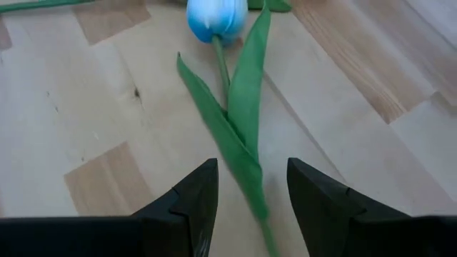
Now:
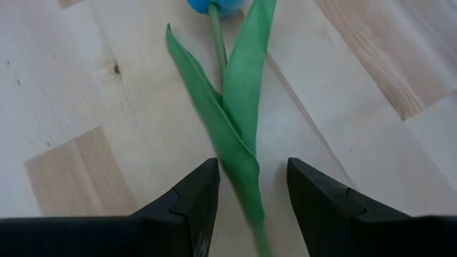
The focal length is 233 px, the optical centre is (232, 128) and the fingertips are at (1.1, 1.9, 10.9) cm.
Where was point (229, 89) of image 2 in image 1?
[233, 105]
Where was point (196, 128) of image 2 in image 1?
[204, 140]
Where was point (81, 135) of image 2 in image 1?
[109, 150]
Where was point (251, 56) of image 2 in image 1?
[250, 76]
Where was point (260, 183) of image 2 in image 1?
[263, 184]
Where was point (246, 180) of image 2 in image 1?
[252, 182]
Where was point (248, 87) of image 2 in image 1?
[248, 102]
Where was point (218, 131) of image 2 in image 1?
[225, 141]
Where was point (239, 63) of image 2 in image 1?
[240, 82]
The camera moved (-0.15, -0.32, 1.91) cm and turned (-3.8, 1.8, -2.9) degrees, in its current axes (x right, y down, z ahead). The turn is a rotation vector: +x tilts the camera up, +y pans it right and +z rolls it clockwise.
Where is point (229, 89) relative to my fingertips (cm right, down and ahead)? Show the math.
In image 1: (233, 105)
Lens distortion: small
Corrected for the turn = (233, 105) rotated by (3.8, -1.8, 2.9) degrees = (227, 89)
Parallax in x = 227 - 229 = -2 px, too small to triangulate
Depth by eye ≈ 10.3 cm
Right of the camera = (x - centre x) × depth / focal length = (229 - 232) × 10.3 / 233 = -0.1 cm
Down from the camera = (y - centre y) × depth / focal length = (89 - 128) × 10.3 / 233 = -1.7 cm
Offset = (right, down, depth) - fingertips = (-0.1, -1.7, 10.3) - (1.1, 1.9, 10.9) = (-1.2, -3.6, -0.6) cm
Is that point where the fingertips would close? no
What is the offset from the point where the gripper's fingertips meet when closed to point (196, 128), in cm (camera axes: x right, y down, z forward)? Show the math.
In image 1: (204, 140)
Lens distortion: small
Corrected for the turn = (204, 140) rotated by (3.8, -1.8, 2.9) degrees = (196, 123)
Parallax in y = 123 - 128 = -5 px, too small to triangulate
Depth by eye ≈ 11.7 cm
Right of the camera = (x - centre x) × depth / focal length = (196 - 232) × 11.7 / 233 = -1.8 cm
Down from the camera = (y - centre y) × depth / focal length = (128 - 128) × 11.7 / 233 = 0.0 cm
Offset = (right, down, depth) - fingertips = (-1.8, 0.0, 11.7) - (1.1, 1.9, 10.9) = (-2.9, -1.9, 0.8) cm
Is that point where the fingertips would close? maybe
